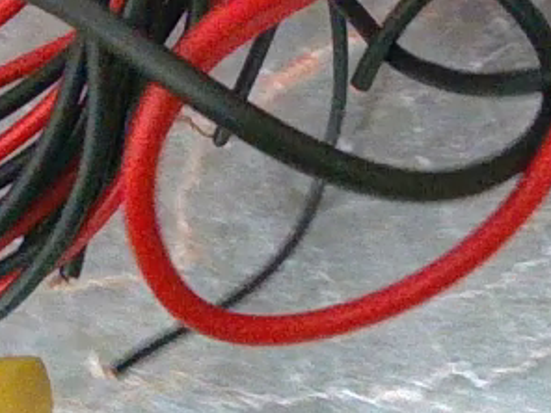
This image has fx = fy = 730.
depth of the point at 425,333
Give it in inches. 6.8 inches.
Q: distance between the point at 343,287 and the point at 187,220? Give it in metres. 0.055 metres.
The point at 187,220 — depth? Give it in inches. 8.5 inches.
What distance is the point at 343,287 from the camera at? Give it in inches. 7.3 inches.
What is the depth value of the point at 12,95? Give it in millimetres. 110 millimetres.
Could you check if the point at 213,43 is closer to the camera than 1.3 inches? No.
